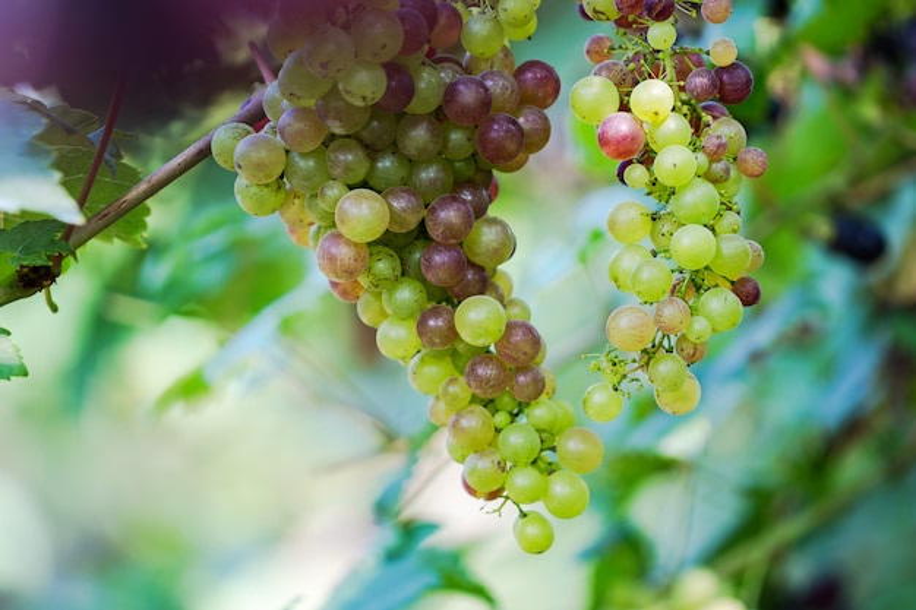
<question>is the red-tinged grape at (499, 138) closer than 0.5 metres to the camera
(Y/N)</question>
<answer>Y</answer>
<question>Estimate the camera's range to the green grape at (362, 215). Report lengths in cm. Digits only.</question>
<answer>40.6</answer>
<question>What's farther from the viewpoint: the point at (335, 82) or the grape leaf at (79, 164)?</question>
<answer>grape leaf at (79, 164)</answer>
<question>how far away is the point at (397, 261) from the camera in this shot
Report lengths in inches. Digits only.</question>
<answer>16.9</answer>
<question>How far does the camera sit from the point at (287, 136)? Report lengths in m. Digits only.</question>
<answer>0.411</answer>
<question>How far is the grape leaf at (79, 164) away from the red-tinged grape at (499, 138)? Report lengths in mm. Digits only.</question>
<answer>142</answer>
